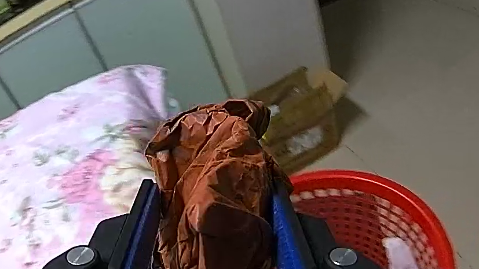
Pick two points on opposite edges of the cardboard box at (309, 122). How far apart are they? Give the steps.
True span ≈ 29.5 cm
Endpoints: (284, 77), (326, 153)
Span in pixels = √((326 − 284)² + (153 − 77)²) = 87 px
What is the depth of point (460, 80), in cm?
119.8
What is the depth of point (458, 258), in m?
0.706
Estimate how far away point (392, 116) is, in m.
1.202
